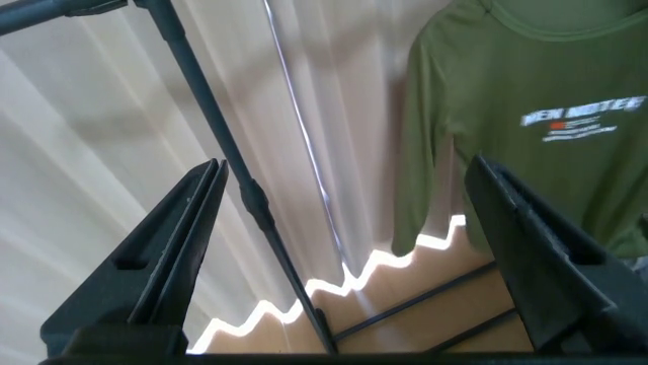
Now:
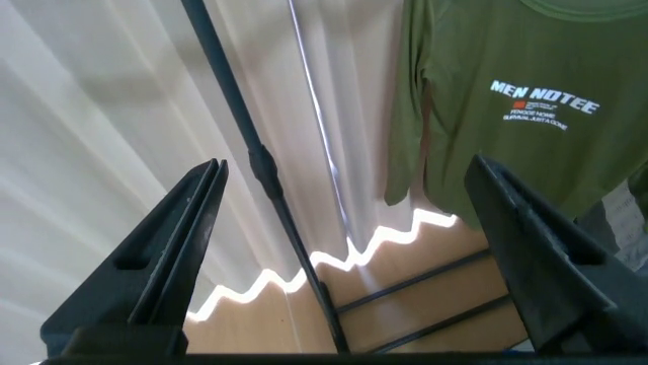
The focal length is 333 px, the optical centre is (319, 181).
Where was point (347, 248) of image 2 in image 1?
[343, 274]
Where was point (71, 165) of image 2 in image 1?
[61, 204]
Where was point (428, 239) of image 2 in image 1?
[424, 262]
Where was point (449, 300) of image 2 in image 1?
[447, 322]
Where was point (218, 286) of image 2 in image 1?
[213, 319]
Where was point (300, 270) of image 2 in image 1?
[296, 299]
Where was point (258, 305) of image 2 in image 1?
[255, 338]
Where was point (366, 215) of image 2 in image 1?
[359, 240]
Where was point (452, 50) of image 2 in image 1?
[431, 79]
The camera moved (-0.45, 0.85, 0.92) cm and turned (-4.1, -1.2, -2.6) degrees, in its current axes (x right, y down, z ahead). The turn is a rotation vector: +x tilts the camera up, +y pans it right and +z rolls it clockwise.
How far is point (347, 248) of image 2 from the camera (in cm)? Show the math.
In image 1: (343, 274)
Lens distortion: small
Without the rotation = (343, 274) rotated by (4.1, 1.2, 2.6) degrees = (346, 250)
Shift in y = 250 - 248 = 2 px, too small to triangulate
Estimated depth: about 120.7 cm
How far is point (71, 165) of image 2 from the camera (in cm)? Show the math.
In image 1: (61, 204)
Lens distortion: small
Without the rotation = (61, 204) rotated by (4.1, 1.2, 2.6) degrees = (72, 169)
Shift in y = 169 - 165 = 4 px, too small to triangulate
Estimated depth: about 69.6 cm
